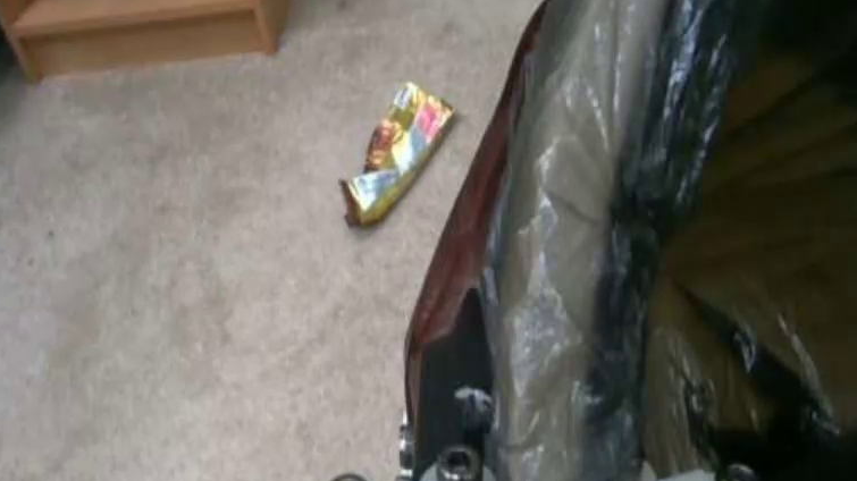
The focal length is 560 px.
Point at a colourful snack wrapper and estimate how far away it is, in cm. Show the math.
Position in the image: (405, 137)
Edges: (348, 223), (433, 96)
Span in the image = sqrt((433 - 348)^2 + (223 - 96)^2) = 153 px
Real span: about 18.4 cm
Depth = focal length * real span / span in the image = 560 * 18.4 / 153 = 67.3 cm
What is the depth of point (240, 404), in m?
0.517
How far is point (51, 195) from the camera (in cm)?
71.1
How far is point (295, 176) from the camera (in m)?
0.690
